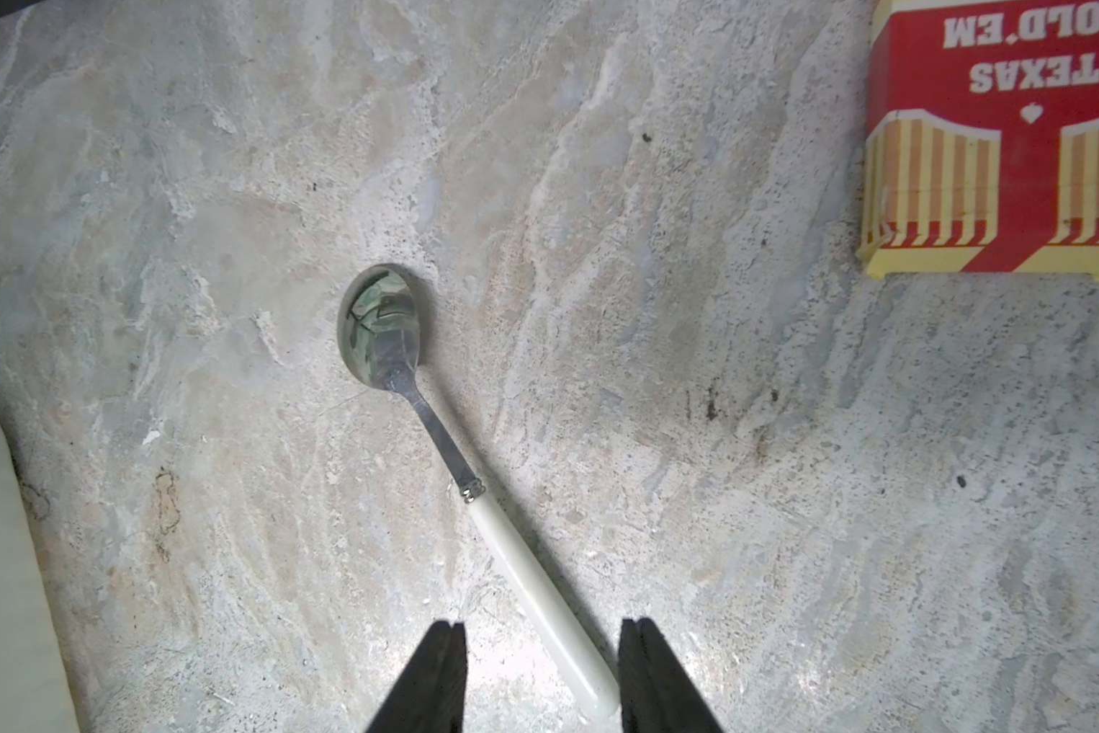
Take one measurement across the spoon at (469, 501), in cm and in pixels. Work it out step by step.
Physical size ≈ 15.1 cm
Opposite edges: (354, 279), (550, 657)
Size in the image = √((550 − 354)² + (657 − 279)²) = 426 px
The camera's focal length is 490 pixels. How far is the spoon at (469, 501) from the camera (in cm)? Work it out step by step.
Distance = focal length × physical size / size in the image = 490 × 15.1 / 426 = 17.4 cm
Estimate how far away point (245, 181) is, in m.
0.21
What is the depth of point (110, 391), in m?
0.23
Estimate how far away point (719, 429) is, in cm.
16.1
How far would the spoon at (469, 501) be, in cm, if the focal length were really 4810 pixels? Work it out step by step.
Distance = focal length × physical size / size in the image = 4810 × 15.1 / 426 = 170.5 cm
